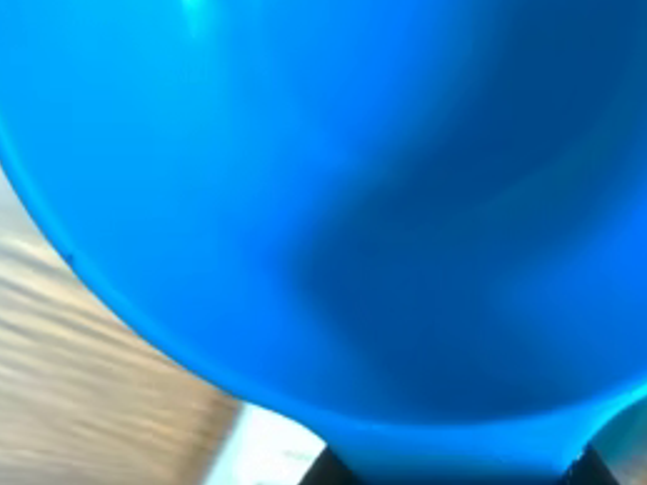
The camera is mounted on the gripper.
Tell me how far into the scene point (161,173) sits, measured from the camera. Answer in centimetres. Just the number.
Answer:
10
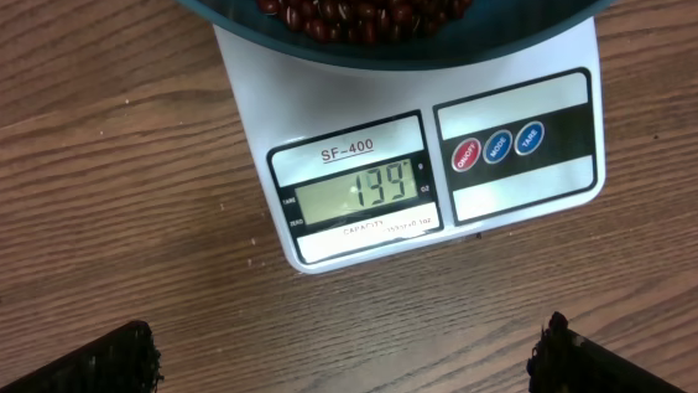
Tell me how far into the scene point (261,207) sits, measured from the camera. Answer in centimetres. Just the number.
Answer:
20
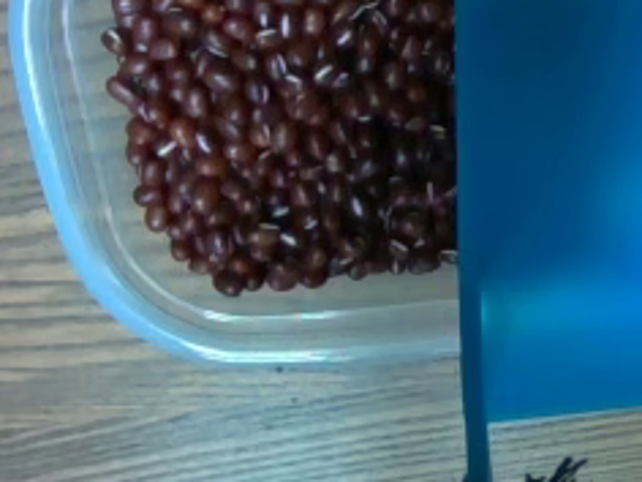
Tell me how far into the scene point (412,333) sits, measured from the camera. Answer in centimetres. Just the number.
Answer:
21
